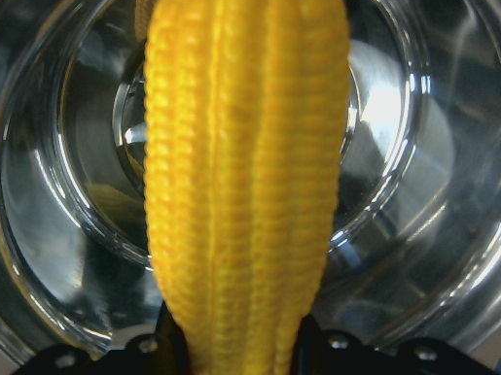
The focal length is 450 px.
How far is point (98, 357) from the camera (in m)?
0.181
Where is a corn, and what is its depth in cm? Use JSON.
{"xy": [246, 61], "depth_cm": 8.9}
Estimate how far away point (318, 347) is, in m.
0.113
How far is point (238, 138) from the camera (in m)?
0.093
